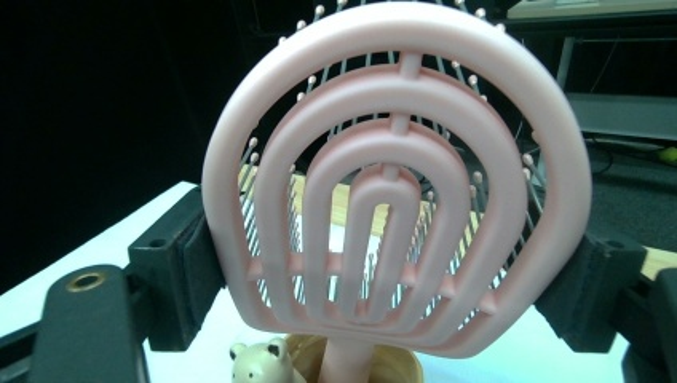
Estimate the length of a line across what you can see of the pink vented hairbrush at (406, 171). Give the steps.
Actual span ≈ 9.0 cm
Edges: (253, 325), (526, 52)
Span in pixels = √((526 − 253)² + (325 − 52)²) = 386 px
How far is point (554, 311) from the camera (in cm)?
7.9
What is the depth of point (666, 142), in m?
1.489
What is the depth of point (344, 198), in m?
0.432
